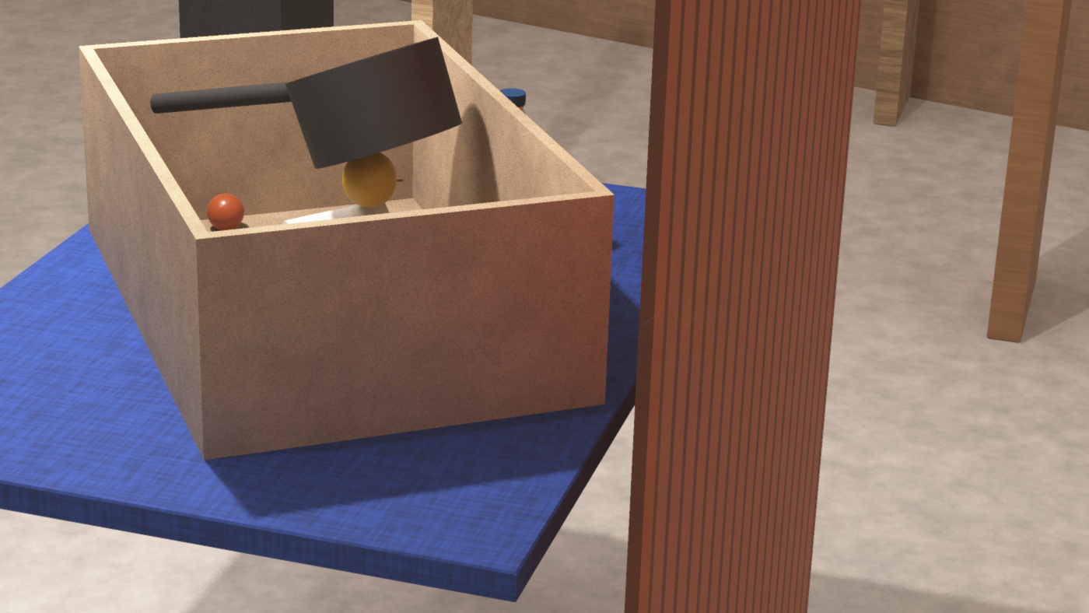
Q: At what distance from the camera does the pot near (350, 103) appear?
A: 7.6 ft
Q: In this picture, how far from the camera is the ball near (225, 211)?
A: 8.4 ft
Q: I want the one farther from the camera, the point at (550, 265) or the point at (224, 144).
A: The point at (224, 144)
